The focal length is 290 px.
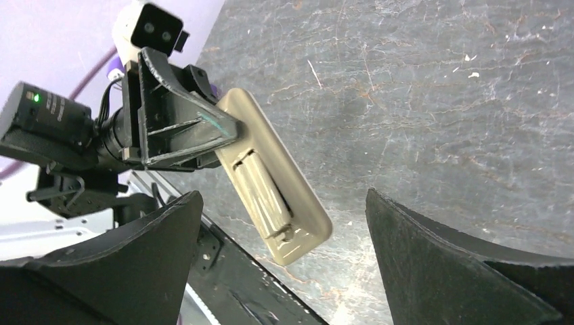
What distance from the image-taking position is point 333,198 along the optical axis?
1.335 ft

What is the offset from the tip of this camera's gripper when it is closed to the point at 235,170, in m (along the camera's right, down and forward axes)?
(-0.034, -0.012, 0.059)

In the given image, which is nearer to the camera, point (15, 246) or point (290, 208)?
point (290, 208)

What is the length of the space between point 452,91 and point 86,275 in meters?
0.393

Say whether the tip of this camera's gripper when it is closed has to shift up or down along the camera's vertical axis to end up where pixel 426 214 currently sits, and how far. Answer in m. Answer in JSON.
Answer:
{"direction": "down", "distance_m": 0.042}

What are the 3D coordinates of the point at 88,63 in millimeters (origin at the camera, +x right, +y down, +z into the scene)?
(-418, -210, 614)

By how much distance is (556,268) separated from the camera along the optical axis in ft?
0.147

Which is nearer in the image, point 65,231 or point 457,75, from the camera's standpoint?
point 457,75

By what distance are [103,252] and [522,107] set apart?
384 millimetres

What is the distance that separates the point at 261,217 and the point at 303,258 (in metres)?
0.240

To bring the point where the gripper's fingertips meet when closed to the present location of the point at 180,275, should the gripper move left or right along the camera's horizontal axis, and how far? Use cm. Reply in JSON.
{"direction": "left", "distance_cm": 4.2}

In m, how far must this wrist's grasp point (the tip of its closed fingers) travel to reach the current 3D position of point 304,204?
0.040

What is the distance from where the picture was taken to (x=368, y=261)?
35.7 cm

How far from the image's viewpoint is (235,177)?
21.1 cm

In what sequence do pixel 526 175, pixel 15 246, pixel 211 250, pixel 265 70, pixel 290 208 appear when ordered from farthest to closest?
pixel 265 70 > pixel 211 250 > pixel 15 246 > pixel 526 175 > pixel 290 208

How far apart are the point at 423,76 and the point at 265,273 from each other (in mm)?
354

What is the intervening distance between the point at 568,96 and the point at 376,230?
11.78 inches

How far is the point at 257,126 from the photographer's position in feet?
0.676

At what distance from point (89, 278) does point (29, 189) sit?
36.1 cm

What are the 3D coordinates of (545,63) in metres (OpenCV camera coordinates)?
(0.272, -0.104, 0.303)

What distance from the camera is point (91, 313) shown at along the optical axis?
2.60 inches

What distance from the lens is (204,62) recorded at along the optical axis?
2.283 feet

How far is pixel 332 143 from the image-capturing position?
430 mm

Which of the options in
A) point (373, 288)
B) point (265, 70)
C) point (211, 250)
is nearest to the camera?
point (373, 288)

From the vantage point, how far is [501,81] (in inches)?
12.69

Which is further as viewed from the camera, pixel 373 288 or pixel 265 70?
pixel 265 70

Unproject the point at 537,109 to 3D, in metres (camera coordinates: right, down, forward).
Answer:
(0.258, -0.055, 0.297)
